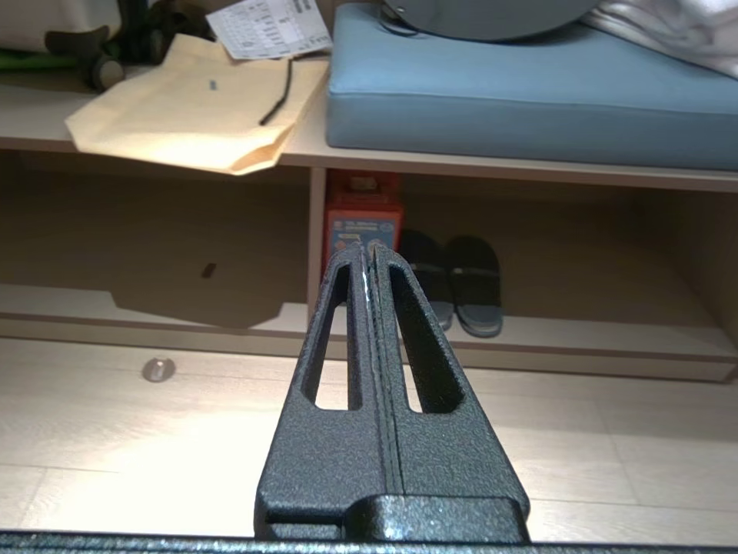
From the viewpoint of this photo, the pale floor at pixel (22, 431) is 30.1 inches away.
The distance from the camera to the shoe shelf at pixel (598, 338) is 38.1 inches.
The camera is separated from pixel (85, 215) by 42.3 inches.
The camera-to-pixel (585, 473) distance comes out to 33.1 inches.
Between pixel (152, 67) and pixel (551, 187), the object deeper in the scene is pixel (551, 187).
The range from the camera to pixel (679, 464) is 34.4 inches.
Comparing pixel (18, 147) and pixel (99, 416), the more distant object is pixel (99, 416).
